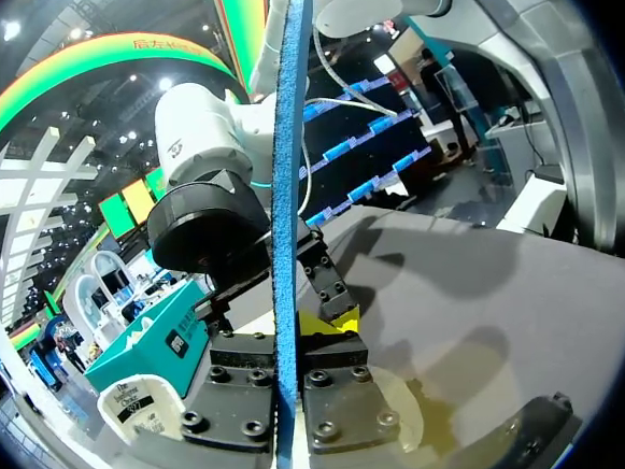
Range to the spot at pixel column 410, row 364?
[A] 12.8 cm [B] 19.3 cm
B
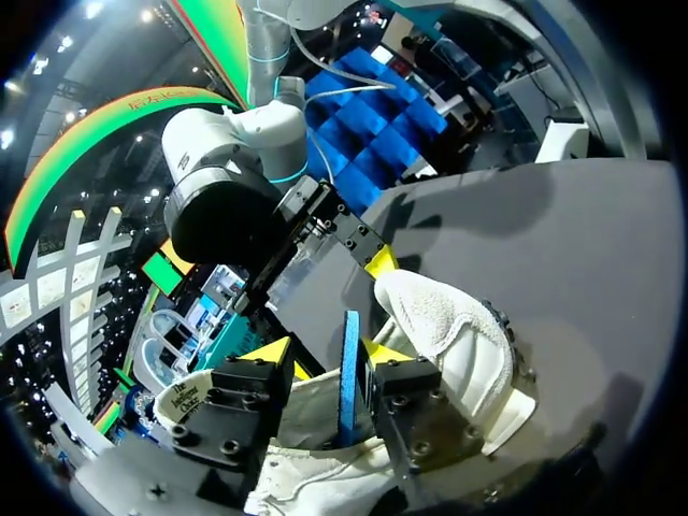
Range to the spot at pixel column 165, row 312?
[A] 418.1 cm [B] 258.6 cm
A
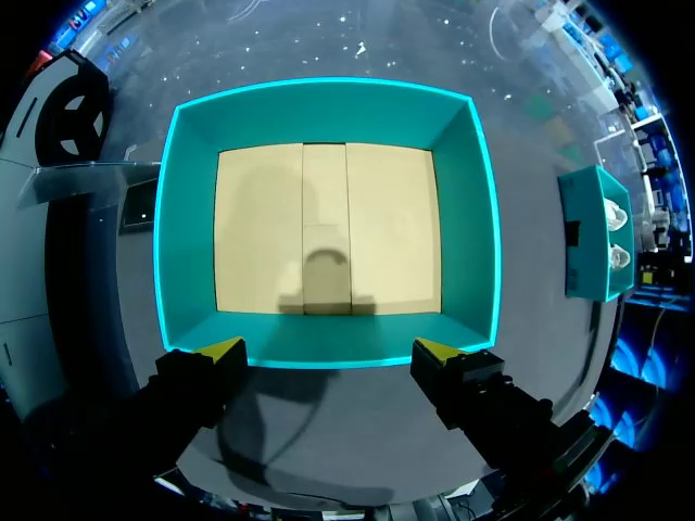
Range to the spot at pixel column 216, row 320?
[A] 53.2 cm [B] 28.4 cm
B
